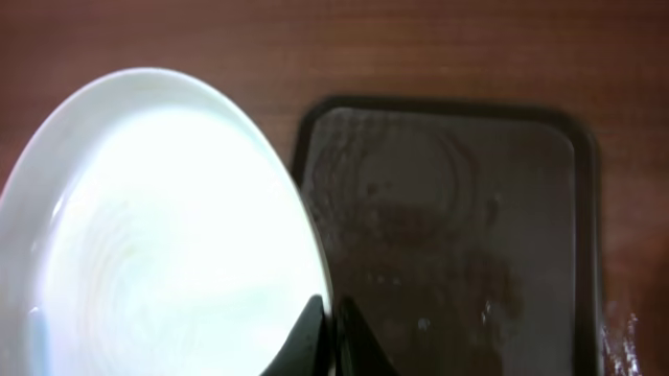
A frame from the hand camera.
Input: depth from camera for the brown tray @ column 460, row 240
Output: 0.337 meters
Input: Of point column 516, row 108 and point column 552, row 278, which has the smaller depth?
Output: point column 552, row 278
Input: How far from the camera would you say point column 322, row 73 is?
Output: 0.424 meters
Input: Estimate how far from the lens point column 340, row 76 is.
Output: 0.418 meters
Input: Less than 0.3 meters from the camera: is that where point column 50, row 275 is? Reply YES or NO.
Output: YES
